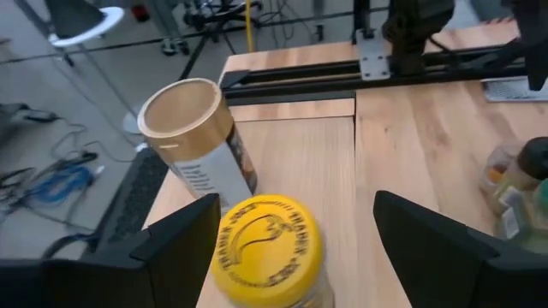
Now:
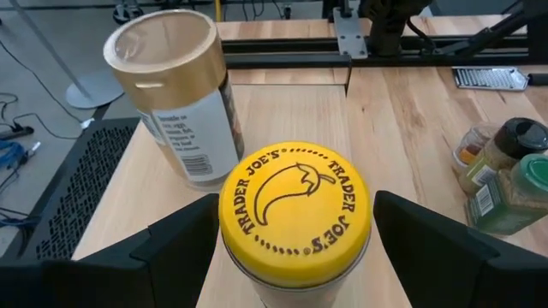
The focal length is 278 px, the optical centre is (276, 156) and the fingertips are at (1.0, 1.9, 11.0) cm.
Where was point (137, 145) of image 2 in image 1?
[171, 180]
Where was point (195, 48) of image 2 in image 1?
[203, 113]
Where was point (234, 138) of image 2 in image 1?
[244, 176]
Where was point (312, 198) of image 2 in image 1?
[273, 243]
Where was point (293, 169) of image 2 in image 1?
[263, 219]
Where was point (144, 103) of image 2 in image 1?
[167, 157]
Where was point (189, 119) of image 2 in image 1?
[203, 166]
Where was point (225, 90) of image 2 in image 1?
[232, 140]
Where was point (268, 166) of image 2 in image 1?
[246, 216]
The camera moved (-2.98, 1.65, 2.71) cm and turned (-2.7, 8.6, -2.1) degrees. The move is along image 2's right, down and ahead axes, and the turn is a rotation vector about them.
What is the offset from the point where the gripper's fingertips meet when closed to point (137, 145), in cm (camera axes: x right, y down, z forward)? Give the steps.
Match in image 1: (171, 180)
Lens distortion: small
With the camera's turn undone = (171, 180) rotated by (2.7, -8.6, 2.1) degrees = (120, 163)
Parallax in y = 163 - 145 = 18 px
Pixels from centre = 163 - 156 = 7 px
Depth = (focal length * move down - pixels from centre * move ahead) / parallax = (278 * 1.65 - 7 * 2.71) / 18 = (458.7 - 18.97) / 18 = 439.73 / 18 = 24.4 cm
Right of the camera = (x - centre x) * depth / focal length = (137 - 276) * 24.4 / 278 = -12.2 cm
Down from the camera = (y - centre y) * depth / focal length = (145 - 156) * 24.4 / 278 = -1.0 cm
Offset = (right, down, depth) - fingertips = (-12.2, -1.0, 24.4) - (1.0, 1.9, 11.0) = (-13.2, -2.9, 13.4) cm
Would the fingertips close on that exact spot? no
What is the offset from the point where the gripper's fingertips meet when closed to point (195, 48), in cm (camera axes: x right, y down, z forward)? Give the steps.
Match in image 1: (203, 113)
Lens distortion: small
With the camera's turn undone = (203, 113) rotated by (2.7, -8.6, 2.1) degrees = (157, 93)
Parallax in y = 93 - 48 = 45 px
Pixels from centre = 93 - 156 = -63 px
Depth = (focal length * move down - pixels from centre * move ahead) / parallax = (278 * 1.65 - (-63) * 2.71) / 45 = (458.7 - (-170.73)) / 45 = 629.43 / 45 = 14.0 cm
Right of the camera = (x - centre x) * depth / focal length = (195 - 276) * 14.0 / 278 = -4.1 cm
Down from the camera = (y - centre y) * depth / focal length = (48 - 156) * 14.0 / 278 = -5.4 cm
Offset = (right, down, depth) - fingertips = (-4.1, -5.4, 14.0) - (1.0, 1.9, 11.0) = (-5.1, -7.3, 3.0) cm
Would the fingertips close on that exact spot? no
